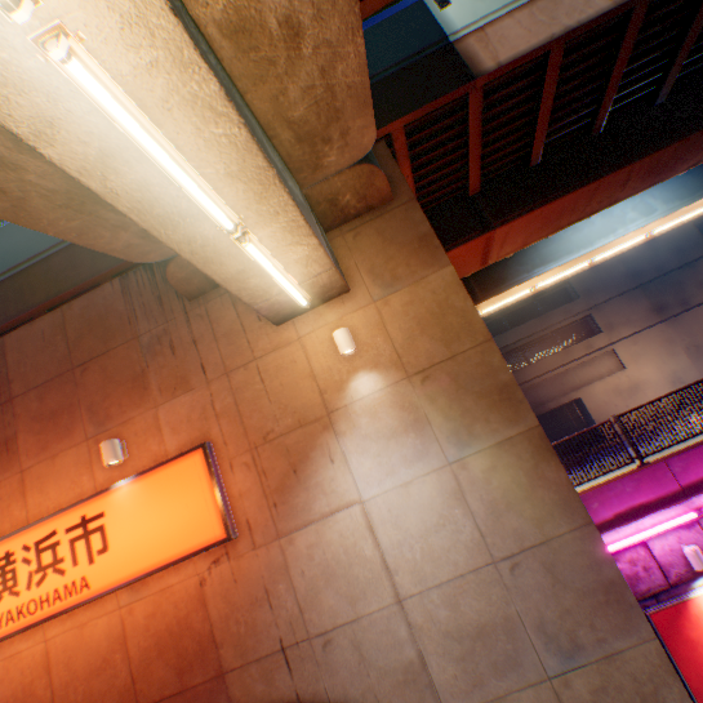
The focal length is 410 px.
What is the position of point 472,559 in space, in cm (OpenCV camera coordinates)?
(179, 304, 600)

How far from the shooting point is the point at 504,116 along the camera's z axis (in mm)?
9484

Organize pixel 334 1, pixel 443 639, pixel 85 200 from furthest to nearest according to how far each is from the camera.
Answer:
pixel 443 639 → pixel 85 200 → pixel 334 1

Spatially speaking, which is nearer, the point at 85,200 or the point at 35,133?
the point at 35,133

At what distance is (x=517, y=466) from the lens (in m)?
6.14

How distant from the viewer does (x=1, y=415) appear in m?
8.65

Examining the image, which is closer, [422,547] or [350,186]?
[422,547]

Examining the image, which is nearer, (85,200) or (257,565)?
(85,200)

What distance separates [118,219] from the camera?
18.3ft

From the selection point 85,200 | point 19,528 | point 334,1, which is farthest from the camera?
point 19,528

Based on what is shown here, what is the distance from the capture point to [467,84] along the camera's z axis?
8033mm

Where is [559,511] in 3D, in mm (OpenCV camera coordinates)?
(3019, 2314, 5869)

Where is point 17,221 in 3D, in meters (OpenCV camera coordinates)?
(-3.76, -1.47, 4.81)

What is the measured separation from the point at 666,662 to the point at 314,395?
19.9 ft

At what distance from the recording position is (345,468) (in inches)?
266

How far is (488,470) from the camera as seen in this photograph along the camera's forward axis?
623 centimetres

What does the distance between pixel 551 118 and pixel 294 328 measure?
8377 millimetres

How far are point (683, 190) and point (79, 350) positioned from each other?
20094 mm

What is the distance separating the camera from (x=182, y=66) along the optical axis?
10.2ft

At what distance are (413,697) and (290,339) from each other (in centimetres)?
571

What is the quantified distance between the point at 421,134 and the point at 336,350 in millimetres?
5418

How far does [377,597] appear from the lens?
20.3 feet

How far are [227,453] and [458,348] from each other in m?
4.37
